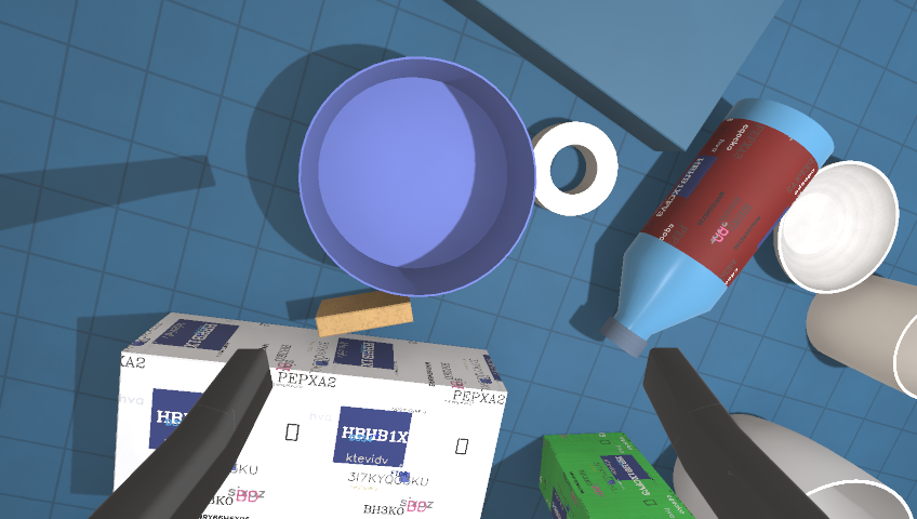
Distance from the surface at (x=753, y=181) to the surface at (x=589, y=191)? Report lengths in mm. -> 94
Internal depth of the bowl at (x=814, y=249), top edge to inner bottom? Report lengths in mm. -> 24
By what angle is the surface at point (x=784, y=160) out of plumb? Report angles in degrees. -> 79
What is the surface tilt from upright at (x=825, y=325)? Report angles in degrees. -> 1
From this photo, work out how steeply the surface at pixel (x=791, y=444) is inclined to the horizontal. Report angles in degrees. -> 86
